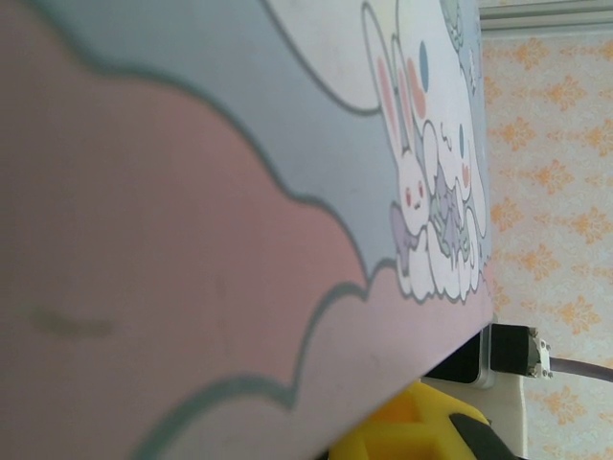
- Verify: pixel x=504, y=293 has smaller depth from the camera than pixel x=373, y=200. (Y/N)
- N.
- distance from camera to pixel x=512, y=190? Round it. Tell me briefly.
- Maybe 25 inches.
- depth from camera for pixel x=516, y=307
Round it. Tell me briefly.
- 24 inches, roughly.
